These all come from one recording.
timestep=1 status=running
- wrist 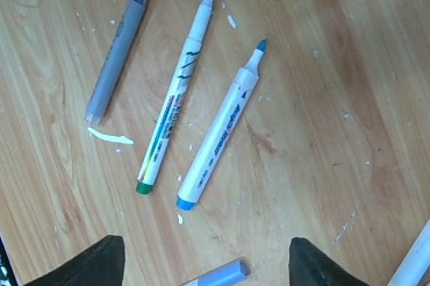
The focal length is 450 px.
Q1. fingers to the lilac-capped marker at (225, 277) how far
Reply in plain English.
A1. Straight-line range from the fingertips to the lilac-capped marker at (225, 277): 13 centimeters.

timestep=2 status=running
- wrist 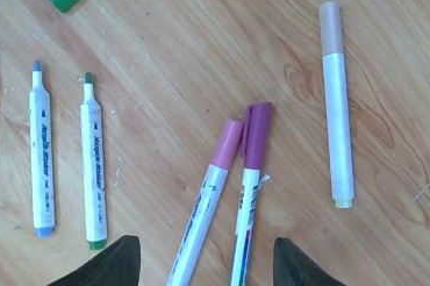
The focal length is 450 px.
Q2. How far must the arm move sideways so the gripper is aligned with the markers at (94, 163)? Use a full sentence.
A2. Taken left-right from the claw, the markers at (94, 163) are located 8 centimeters to the left.

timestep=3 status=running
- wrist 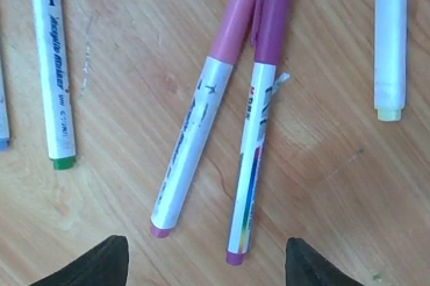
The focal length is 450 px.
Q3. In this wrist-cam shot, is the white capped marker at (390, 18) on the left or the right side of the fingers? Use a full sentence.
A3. Relative to my fingers, the white capped marker at (390, 18) is on my right.

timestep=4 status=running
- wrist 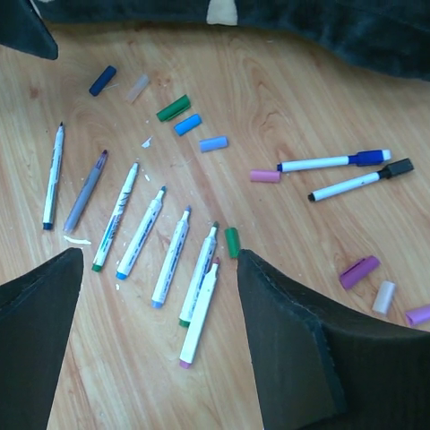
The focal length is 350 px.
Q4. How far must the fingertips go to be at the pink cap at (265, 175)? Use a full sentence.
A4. Measured at the fingertips, my distance to the pink cap at (265, 175) is 25 centimeters.

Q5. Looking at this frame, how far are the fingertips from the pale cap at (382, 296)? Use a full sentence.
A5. From the fingertips, the distance to the pale cap at (382, 296) comes to 27 centimeters.

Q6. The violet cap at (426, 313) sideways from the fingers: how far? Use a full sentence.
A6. With respect to the gripper tips, the lateral displacement of the violet cap at (426, 313) is 24 centimeters to the right.

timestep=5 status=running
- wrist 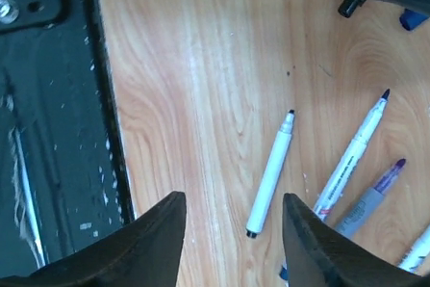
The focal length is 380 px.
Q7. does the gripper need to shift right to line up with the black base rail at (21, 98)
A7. nope

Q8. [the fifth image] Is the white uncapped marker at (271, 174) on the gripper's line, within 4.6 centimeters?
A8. nope

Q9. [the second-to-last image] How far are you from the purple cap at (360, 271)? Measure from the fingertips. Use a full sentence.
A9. Distance from the claw tips to the purple cap at (360, 271) is estimated at 26 centimeters.

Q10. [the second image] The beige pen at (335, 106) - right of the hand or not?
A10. yep

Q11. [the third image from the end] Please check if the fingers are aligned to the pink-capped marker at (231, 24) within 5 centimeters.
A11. yep

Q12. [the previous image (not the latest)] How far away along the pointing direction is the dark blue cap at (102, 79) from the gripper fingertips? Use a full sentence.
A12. Depth-wise, along the approach, the dark blue cap at (102, 79) lies in front of the fingers by 32 centimeters.

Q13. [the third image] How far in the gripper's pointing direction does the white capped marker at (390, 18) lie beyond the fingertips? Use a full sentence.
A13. Along the tool axis, the white capped marker at (390, 18) sits beyond the tool tip by 10 centimeters.

